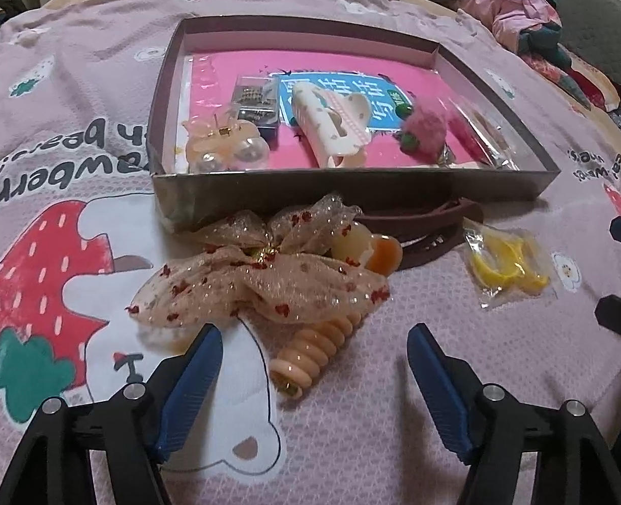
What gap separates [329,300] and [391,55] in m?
0.334

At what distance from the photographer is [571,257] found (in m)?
0.193

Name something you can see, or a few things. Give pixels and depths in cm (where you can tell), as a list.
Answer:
- sheer spotted bow (258, 278): 10.9 cm
- peach spiral hair tie (313, 354)
- brown clip (429, 228): 15.4 cm
- dark shallow box (343, 182): 14.1 cm

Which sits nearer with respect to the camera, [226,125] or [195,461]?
[195,461]

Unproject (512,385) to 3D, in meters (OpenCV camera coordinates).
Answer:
(0.107, 0.071, 0.130)

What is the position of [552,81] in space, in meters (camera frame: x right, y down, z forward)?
(0.710, -0.503, 0.599)

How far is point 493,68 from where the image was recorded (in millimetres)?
376

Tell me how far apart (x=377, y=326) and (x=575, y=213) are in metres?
0.264

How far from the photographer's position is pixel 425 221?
15.0cm

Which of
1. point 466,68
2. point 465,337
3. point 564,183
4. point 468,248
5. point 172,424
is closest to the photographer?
point 172,424

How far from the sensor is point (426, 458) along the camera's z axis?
10.6 centimetres

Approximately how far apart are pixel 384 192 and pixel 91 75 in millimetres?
270

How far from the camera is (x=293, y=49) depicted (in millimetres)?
277

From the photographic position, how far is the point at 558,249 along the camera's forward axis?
0.195 m

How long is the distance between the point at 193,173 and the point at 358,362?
104 millimetres

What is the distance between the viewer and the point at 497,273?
0.505 ft

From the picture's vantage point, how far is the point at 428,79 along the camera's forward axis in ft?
0.997

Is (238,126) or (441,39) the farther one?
(441,39)
